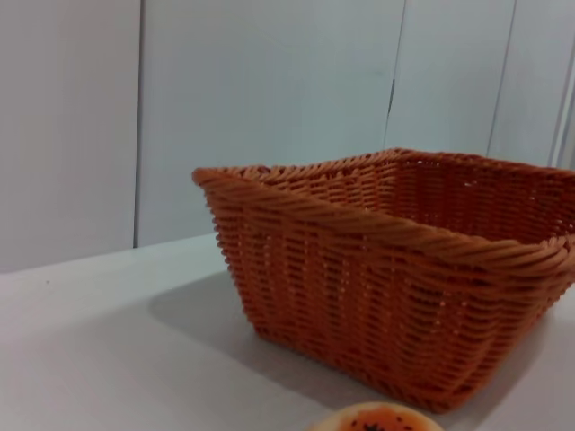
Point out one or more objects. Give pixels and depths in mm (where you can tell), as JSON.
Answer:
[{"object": "egg yolk pastry", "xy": [378, 420]}, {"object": "orange basket", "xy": [395, 268], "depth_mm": 279}]

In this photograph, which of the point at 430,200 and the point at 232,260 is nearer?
the point at 232,260

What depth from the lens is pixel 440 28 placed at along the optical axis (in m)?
0.77

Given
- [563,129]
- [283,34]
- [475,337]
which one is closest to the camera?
[475,337]

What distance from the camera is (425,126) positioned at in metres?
0.82

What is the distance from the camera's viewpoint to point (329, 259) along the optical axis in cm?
30.4

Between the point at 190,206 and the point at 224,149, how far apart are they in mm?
68

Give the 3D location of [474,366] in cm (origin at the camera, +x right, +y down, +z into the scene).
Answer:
(10.3, 8.0, 29.5)

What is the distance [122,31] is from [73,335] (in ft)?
0.80

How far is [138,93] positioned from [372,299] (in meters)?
0.29

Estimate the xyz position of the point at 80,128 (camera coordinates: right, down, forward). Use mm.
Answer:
(-163, -73, 448)

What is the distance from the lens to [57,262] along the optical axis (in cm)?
46.9

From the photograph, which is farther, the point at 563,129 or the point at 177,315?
the point at 563,129

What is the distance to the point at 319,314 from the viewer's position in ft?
1.09

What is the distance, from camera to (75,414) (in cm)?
28.4

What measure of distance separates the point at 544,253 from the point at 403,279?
66 mm

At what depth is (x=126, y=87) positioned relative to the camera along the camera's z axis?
0.47 meters

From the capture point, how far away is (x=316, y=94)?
0.63 metres
